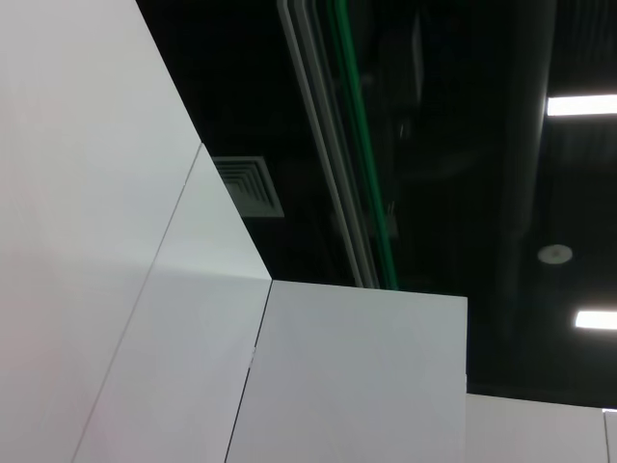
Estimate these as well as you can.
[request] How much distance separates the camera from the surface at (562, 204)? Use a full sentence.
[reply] The distance between the lens and the surface at (562, 204) is 3.20m.
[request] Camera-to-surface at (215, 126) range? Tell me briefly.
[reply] The surface at (215, 126) lies at roughly 3.13m from the camera.
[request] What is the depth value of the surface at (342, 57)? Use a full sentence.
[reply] The distance between the lens and the surface at (342, 57) is 2.67m.
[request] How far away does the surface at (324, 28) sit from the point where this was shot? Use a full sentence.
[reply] Looking through the camera, the surface at (324, 28) is about 2.57m away.
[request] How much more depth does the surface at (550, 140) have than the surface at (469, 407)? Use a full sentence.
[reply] The depth of the surface at (550, 140) exceeds that of the surface at (469, 407) by 1.17m.
